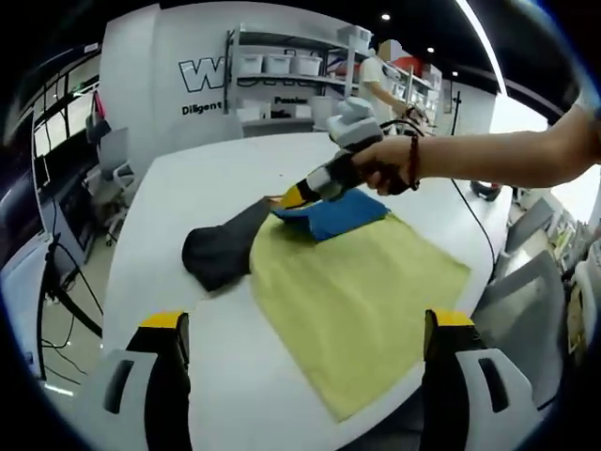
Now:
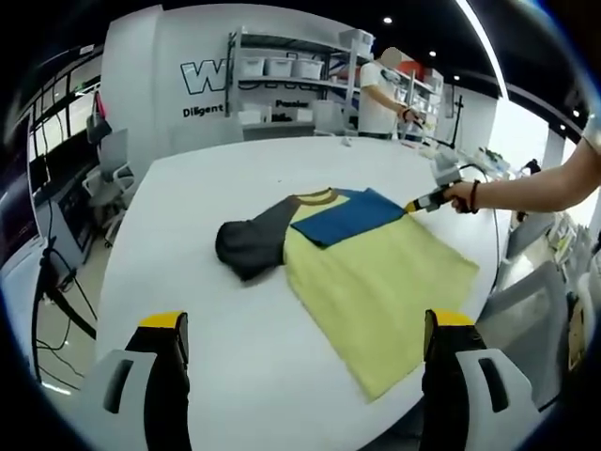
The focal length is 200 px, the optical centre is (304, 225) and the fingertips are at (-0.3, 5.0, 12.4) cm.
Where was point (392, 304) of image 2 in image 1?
[373, 311]
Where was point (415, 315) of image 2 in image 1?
[399, 324]
